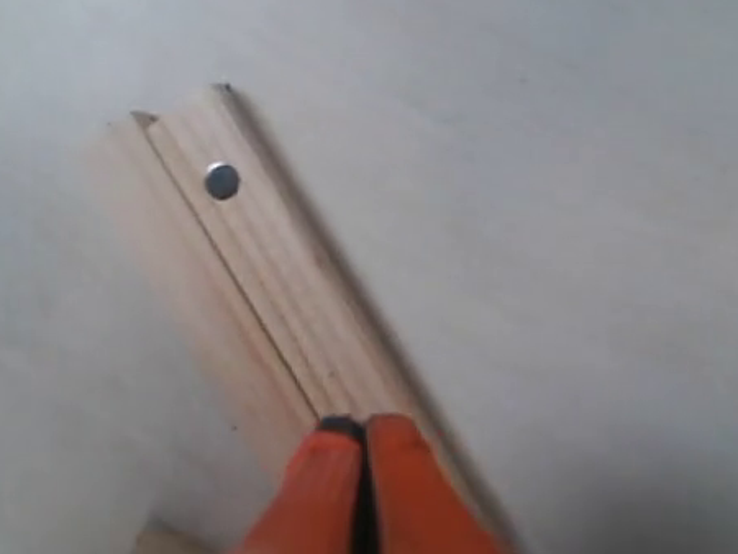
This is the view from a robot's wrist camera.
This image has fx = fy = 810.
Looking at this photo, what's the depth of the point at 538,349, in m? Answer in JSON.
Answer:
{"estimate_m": 0.152}
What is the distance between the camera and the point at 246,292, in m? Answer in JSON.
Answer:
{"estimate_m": 0.167}
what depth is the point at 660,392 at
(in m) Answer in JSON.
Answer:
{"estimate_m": 0.147}
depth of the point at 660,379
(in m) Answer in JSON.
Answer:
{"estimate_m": 0.147}
